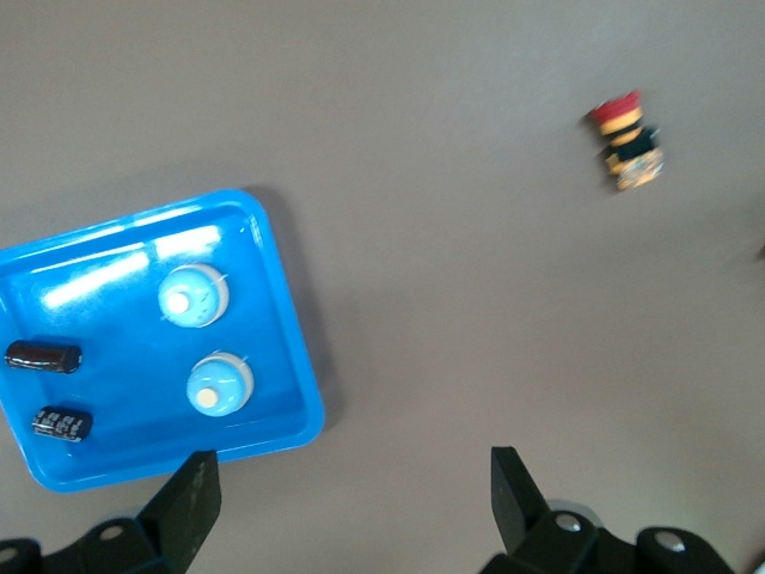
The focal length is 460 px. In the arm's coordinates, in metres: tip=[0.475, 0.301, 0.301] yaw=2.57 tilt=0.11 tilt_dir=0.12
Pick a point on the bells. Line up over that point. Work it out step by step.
Bells: at (193, 299)
Spot straight below the gripper: (397, 291)
Offset right in the picture: about -0.190 m
Offset up in the picture: about 0.000 m
Picture right, in the arm's axes = (cos(yaw), sin(yaw)) = (cos(2.57), sin(2.57)) = (-0.841, 0.541)
Picture up, in the arm's axes = (-sin(yaw), cos(yaw)) = (-0.541, -0.841)
Move = offset right * picture right + offset up * picture up = -0.190 * (-0.841, 0.541) + 0.000 * (-0.541, -0.841) = (0.160, -0.103) m
Goal = tip + move = (0.475, 0.301) + (0.160, -0.103) = (0.635, 0.198) m
Length of the move = sqrt(0.160^2 + (-0.103)^2) = 0.190 m
Lined up before moving (within 0.02 m)? 0.190 >= 0.02, so no
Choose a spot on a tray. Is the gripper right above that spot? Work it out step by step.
Tray: at (294, 347)
Spot straight below the gripper: (397, 291)
Offset right in the picture: about -0.098 m
Offset up in the picture: about -0.049 m
Picture right, in the arm's axes = (cos(yaw), sin(yaw)) = (cos(2.57), sin(2.57)) = (-0.841, 0.541)
Picture up, in the arm's axes = (-sin(yaw), cos(yaw)) = (-0.541, -0.841)
Move = offset right * picture right + offset up * picture up = -0.098 * (-0.841, 0.541) + (-0.049) * (-0.541, -0.841) = (0.109, -0.012) m
Goal = tip + move = (0.475, 0.301) + (0.109, -0.012) = (0.584, 0.289) m
Length of the move = sqrt(0.109^2 + (-0.012)^2) = 0.110 m
Lined up (within 0.02 m)? 0.110 >= 0.02, so no
